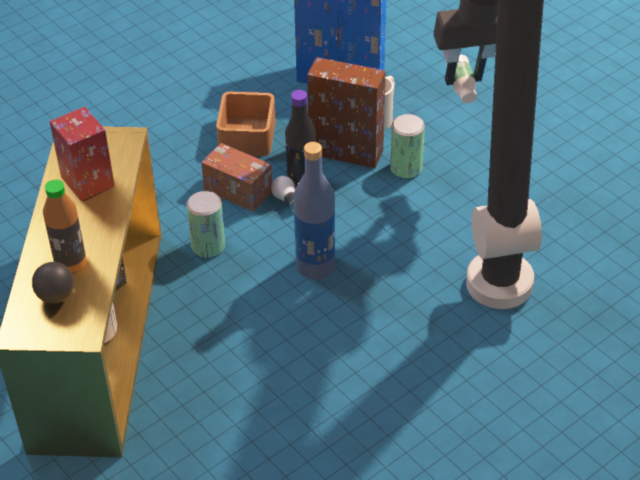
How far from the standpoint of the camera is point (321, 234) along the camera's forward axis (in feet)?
8.053

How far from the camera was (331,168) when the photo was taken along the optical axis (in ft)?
9.043

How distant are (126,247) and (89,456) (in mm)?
480

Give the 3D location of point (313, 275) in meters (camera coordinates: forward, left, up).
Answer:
(2.531, 0.012, -0.067)

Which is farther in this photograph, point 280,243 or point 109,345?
point 280,243

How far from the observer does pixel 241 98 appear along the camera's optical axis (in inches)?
111.46

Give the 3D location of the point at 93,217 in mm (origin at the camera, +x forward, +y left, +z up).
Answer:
(2264, 385, 38)

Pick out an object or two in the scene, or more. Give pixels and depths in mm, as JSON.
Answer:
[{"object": "bulb", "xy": [284, 190], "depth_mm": 2657}, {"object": "box", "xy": [237, 177], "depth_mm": 2627}]

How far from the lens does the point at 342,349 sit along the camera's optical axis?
7.927ft

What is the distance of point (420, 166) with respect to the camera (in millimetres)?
2724

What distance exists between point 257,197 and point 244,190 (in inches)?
1.33

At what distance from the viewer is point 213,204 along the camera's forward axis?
2510 mm

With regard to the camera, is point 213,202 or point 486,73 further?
point 486,73

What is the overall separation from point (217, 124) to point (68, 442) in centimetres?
80.7

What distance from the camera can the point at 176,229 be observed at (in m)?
2.637

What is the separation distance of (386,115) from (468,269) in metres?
0.463

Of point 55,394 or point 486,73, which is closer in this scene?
point 55,394

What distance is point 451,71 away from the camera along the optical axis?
8.251ft
